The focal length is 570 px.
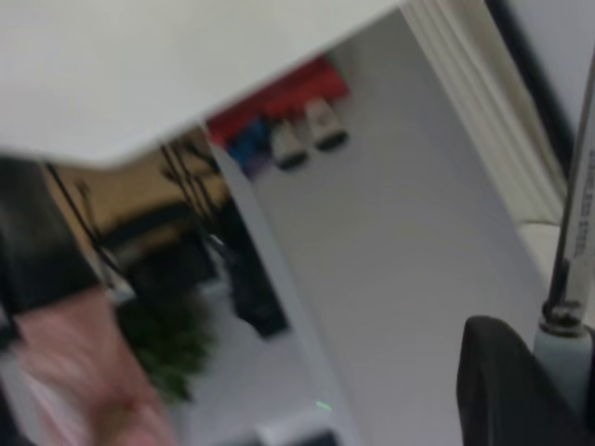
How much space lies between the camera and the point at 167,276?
10.519ft

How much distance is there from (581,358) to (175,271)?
3187 millimetres

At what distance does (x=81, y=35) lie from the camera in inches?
16.64

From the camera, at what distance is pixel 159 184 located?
293.0 cm

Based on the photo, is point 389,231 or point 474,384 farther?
point 389,231

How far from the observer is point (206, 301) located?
3905 millimetres

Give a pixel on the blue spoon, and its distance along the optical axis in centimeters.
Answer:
(564,358), 11.7 centimeters

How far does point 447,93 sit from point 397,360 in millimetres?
696

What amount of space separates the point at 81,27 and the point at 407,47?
1.247m

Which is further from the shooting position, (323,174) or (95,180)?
(95,180)

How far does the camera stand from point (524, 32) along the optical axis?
1135mm

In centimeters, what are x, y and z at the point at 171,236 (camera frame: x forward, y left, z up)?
(319.9, 74.2, -3.8)

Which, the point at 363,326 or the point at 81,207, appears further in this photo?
the point at 81,207

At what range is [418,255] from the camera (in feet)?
4.944

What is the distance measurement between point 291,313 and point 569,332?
1472 mm

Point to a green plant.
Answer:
[166, 344]

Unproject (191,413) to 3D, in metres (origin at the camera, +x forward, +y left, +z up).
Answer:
(3.901, 0.761, -1.257)

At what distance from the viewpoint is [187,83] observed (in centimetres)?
57.0

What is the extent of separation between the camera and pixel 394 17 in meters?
1.547
